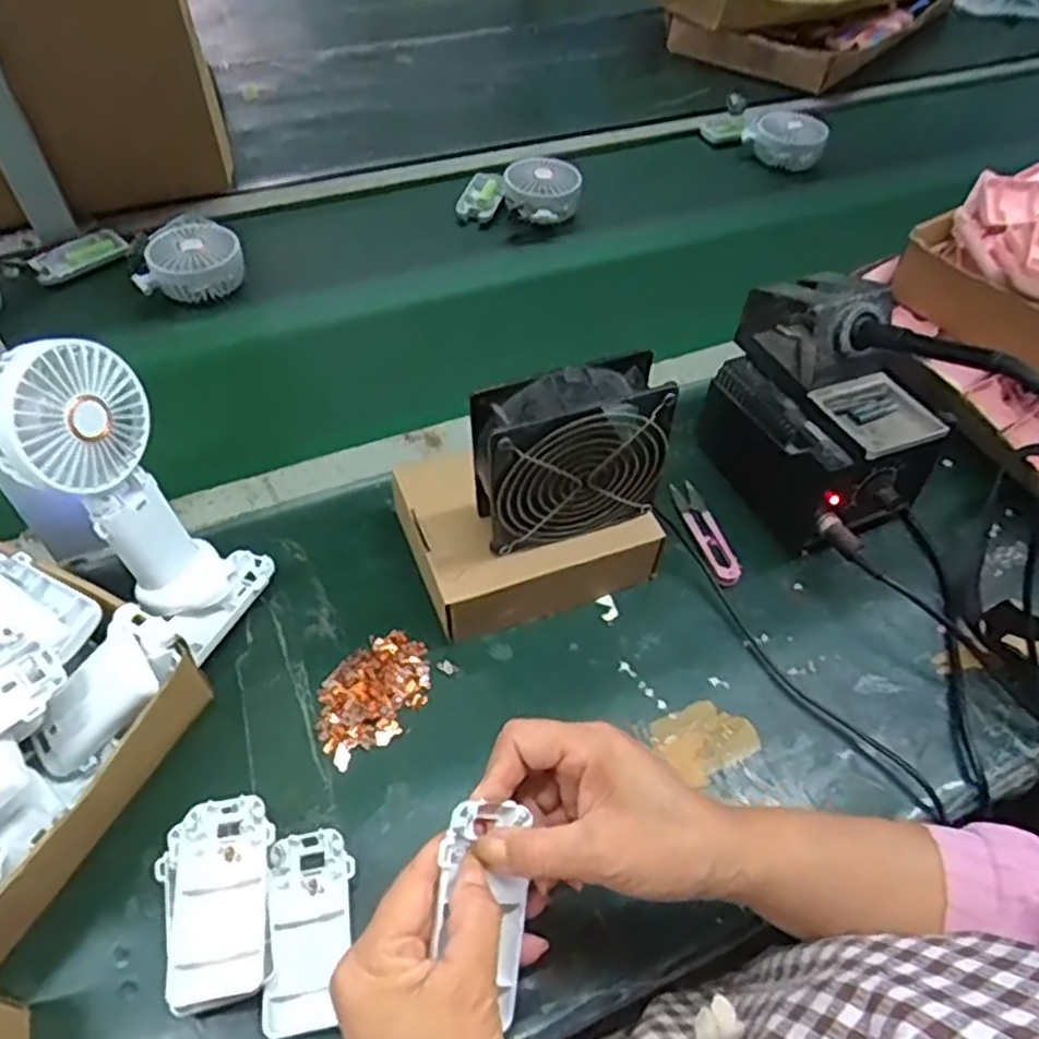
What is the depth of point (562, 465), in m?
0.469
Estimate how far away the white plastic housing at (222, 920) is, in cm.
39.5
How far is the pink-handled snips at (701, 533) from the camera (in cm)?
59.6
